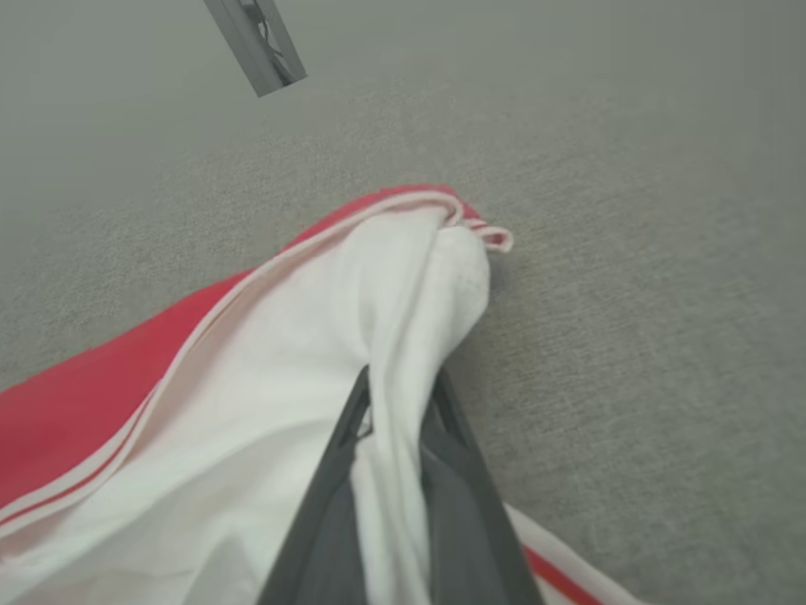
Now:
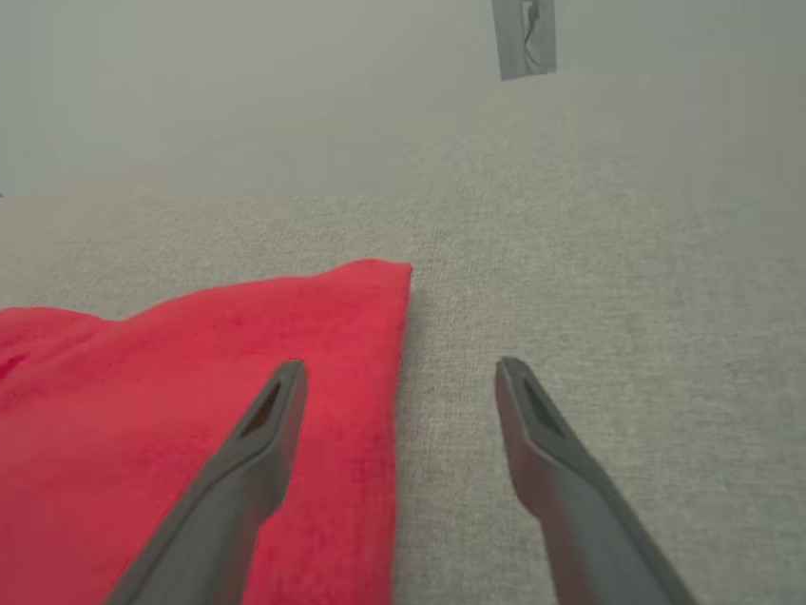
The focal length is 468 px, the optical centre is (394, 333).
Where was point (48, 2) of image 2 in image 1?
out of view
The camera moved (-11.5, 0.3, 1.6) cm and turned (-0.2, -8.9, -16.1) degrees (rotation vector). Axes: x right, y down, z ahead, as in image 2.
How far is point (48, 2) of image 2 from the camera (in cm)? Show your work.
In image 1: out of view, so can't triangulate
Estimated depth ~ 62.0 cm
